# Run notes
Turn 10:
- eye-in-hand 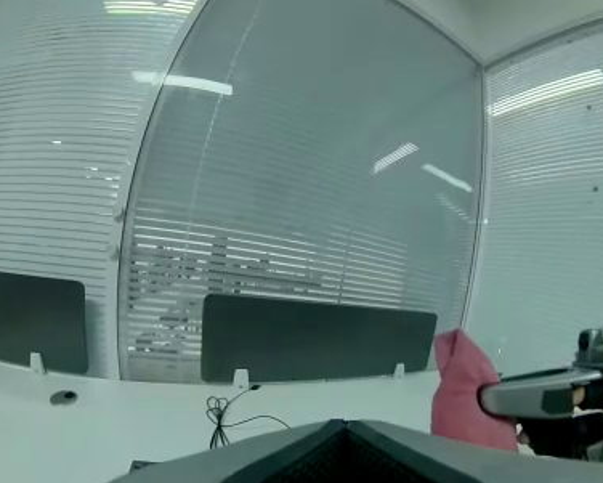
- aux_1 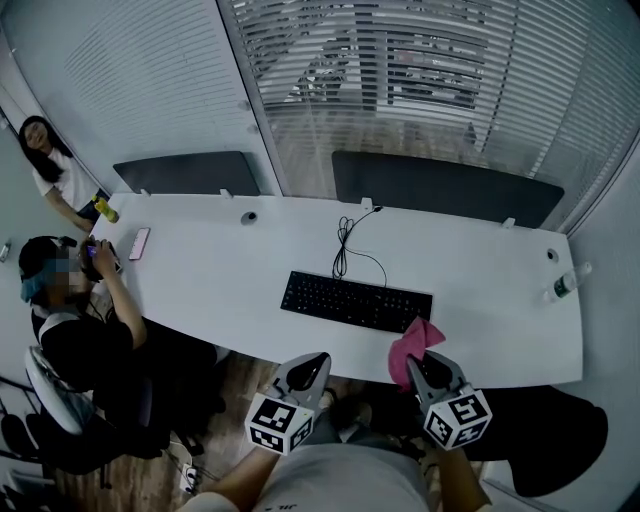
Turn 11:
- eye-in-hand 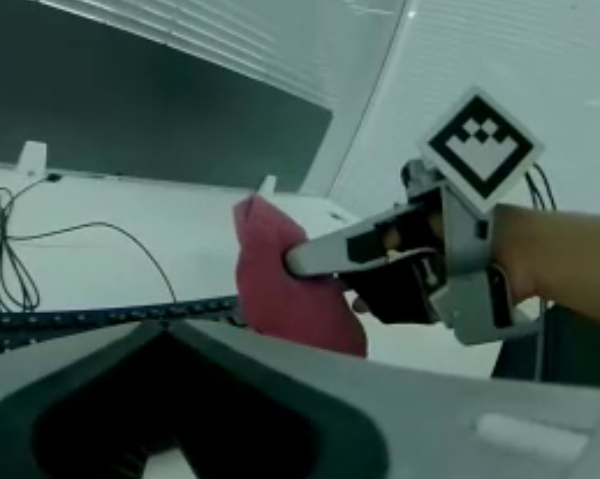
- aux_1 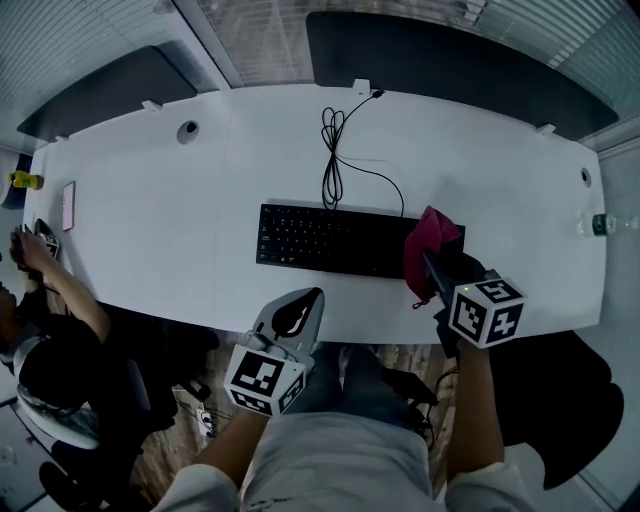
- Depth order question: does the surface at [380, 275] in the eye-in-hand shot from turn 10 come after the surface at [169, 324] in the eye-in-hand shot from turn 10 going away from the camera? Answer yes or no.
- yes
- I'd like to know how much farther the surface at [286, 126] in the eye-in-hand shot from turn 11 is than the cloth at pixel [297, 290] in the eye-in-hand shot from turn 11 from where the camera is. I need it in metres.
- The additional distance from the camera to the surface at [286, 126] in the eye-in-hand shot from turn 11, beyond the cloth at pixel [297, 290] in the eye-in-hand shot from turn 11, is 0.507m.
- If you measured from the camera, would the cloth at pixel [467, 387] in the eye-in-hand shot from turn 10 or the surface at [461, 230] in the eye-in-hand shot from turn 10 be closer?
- Between the cloth at pixel [467, 387] in the eye-in-hand shot from turn 10 and the surface at [461, 230] in the eye-in-hand shot from turn 10, the lens is nearest to the cloth at pixel [467, 387] in the eye-in-hand shot from turn 10.
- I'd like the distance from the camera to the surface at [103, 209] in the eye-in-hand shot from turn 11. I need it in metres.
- The distance from the camera to the surface at [103, 209] in the eye-in-hand shot from turn 11 comes out to 0.443m.
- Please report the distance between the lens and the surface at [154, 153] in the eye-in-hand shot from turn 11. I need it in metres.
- The depth of the surface at [154, 153] in the eye-in-hand shot from turn 11 is 0.560m.
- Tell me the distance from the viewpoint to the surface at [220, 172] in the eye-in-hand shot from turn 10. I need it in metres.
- Along the camera's viewing axis, the surface at [220, 172] in the eye-in-hand shot from turn 10 is 0.665m out.
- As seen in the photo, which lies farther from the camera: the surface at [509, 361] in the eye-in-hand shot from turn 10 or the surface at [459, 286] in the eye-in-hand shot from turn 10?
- Between the surface at [509, 361] in the eye-in-hand shot from turn 10 and the surface at [459, 286] in the eye-in-hand shot from turn 10, the object deeper in the scene is the surface at [459, 286] in the eye-in-hand shot from turn 10.
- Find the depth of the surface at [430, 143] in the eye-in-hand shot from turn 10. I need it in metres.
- The distance between the lens and the surface at [430, 143] in the eye-in-hand shot from turn 10 is 0.895m.
